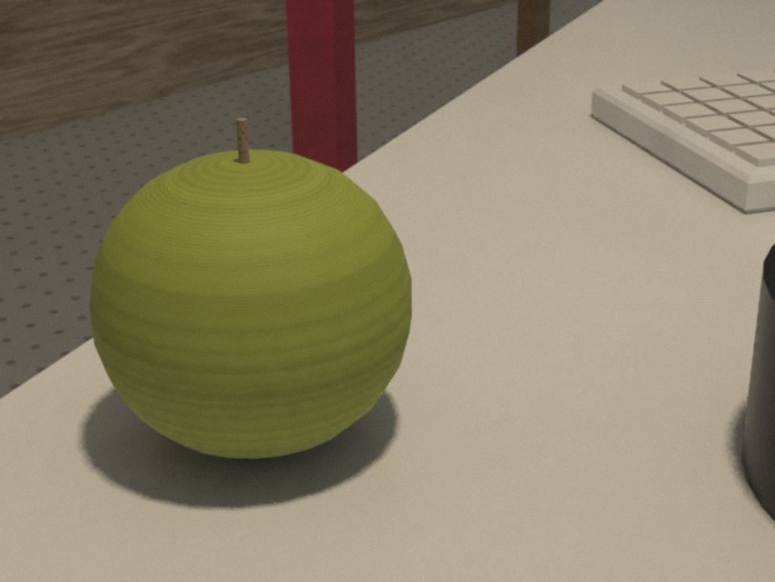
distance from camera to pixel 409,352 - 0.358 metres
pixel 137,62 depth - 3.304 metres
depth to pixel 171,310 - 0.270 metres
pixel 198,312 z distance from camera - 0.268 metres
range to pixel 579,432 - 0.317 metres
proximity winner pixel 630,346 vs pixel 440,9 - pixel 630,346
